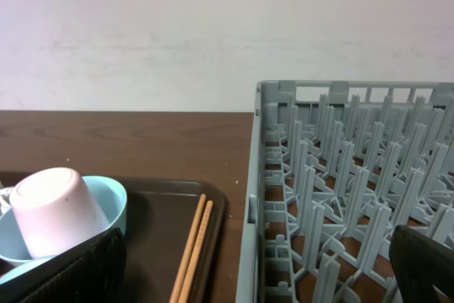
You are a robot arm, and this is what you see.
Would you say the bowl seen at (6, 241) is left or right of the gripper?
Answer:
The bowl seen at (6, 241)? left.
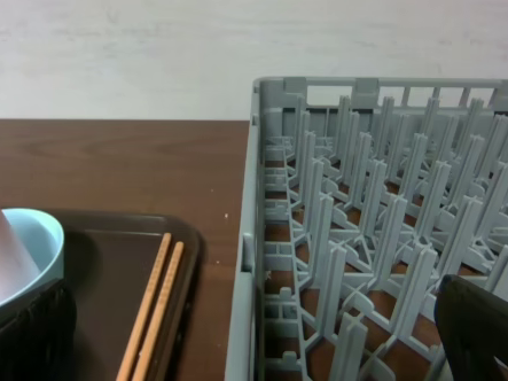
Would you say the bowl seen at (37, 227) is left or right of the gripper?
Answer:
The bowl seen at (37, 227)? left.
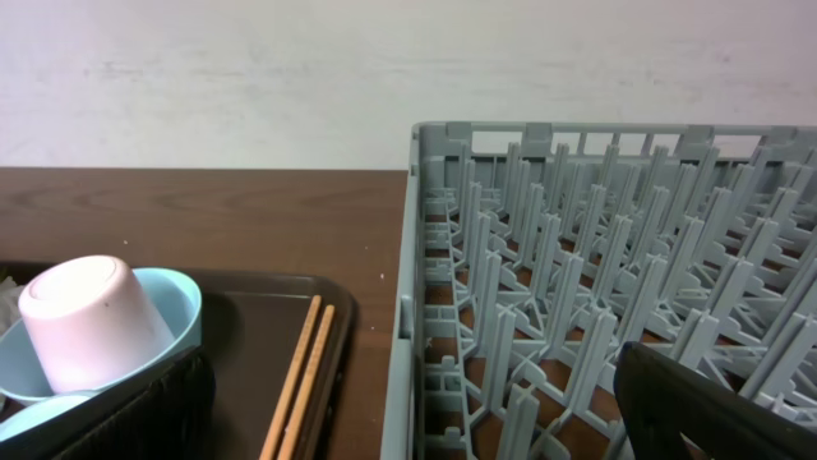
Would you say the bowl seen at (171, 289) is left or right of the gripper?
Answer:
The bowl seen at (171, 289)? left.
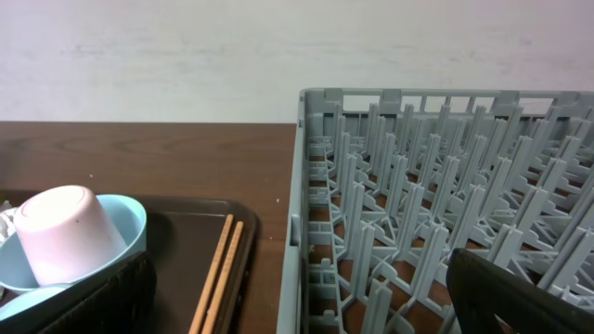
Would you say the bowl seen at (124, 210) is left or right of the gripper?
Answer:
The bowl seen at (124, 210)? left.
